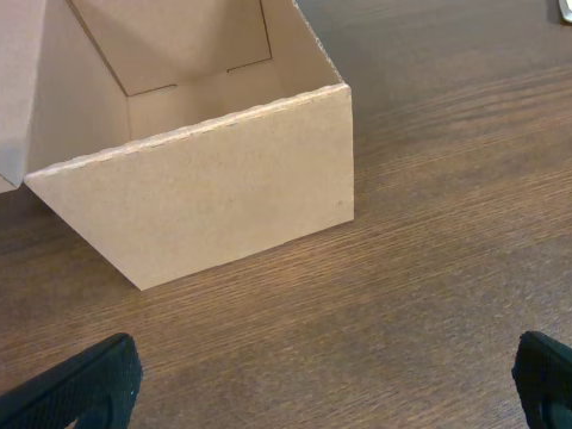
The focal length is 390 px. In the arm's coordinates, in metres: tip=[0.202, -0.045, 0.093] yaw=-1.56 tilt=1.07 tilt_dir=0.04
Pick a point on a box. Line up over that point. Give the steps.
Box: pixel (160, 109)
Going straight down, the gripper lands at: (339, 416)
Gap right in the image ≈ -0.147 m
Gap up in the image ≈ 0.224 m
Image right, in the arm's axes = (cos(yaw), sin(yaw)) = (cos(-1.56), sin(-1.56)) = (0.011, -1.000)
Image up, in the arm's axes = (-sin(yaw), cos(yaw)) = (1.000, 0.011)
Move = gap right · image right + gap up · image up = -0.147 · (0.011, -1.000) + 0.224 · (1.000, 0.011) = (0.222, 0.149) m
Goal = tip + move = (0.202, -0.045) + (0.222, 0.149) = (0.424, 0.104) m
Distance to move = √(0.222² + 0.149²) = 0.267 m
Already lined up (within 0.02 m)? 0.267 ≥ 0.02, so no
